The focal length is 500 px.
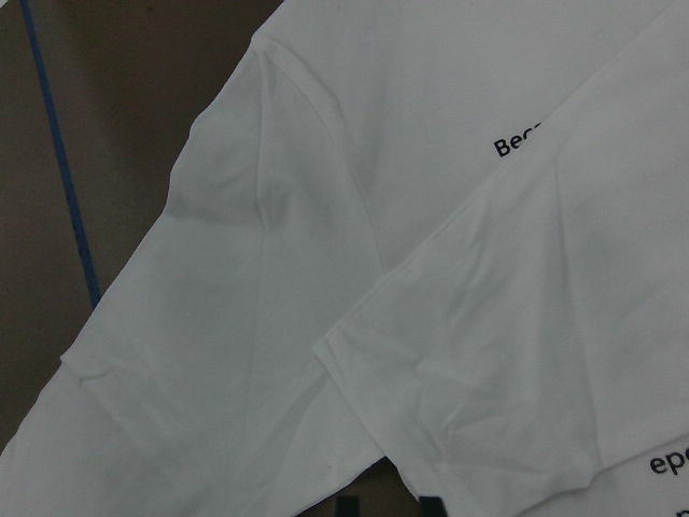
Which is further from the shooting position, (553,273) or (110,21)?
(110,21)

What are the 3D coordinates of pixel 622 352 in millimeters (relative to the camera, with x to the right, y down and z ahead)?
(123, 43, 221)

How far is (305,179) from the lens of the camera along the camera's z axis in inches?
11.78

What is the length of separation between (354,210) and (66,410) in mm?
266

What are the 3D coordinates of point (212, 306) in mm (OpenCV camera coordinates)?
(-85, 32, 318)

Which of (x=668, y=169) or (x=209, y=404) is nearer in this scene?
(x=668, y=169)

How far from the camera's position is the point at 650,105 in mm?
226

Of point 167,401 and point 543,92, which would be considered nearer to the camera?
point 543,92

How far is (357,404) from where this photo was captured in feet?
0.89

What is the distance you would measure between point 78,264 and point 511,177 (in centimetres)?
31.6

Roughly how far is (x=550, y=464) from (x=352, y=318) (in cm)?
12.0

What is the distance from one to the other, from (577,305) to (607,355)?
25 mm

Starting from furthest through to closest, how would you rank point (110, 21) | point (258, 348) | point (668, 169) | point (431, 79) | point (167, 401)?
point (110, 21), point (167, 401), point (258, 348), point (431, 79), point (668, 169)

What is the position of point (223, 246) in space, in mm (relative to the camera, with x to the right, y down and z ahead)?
(-79, -7, 319)

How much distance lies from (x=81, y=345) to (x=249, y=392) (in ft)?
0.49

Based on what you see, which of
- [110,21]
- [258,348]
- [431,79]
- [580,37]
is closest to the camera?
[580,37]

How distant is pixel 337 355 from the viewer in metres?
0.28

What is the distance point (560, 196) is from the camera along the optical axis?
0.24 metres

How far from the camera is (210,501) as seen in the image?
11.99 inches

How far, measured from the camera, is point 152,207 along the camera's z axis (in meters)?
0.35

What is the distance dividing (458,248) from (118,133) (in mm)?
269

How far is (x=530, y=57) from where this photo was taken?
0.25 meters

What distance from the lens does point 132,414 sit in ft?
1.11
